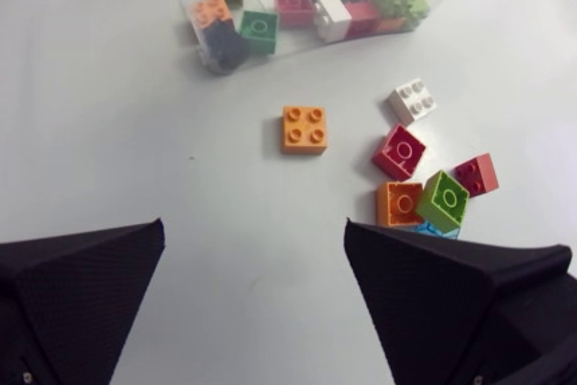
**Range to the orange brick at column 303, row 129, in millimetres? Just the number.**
217

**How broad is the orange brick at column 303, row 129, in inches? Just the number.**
1.3

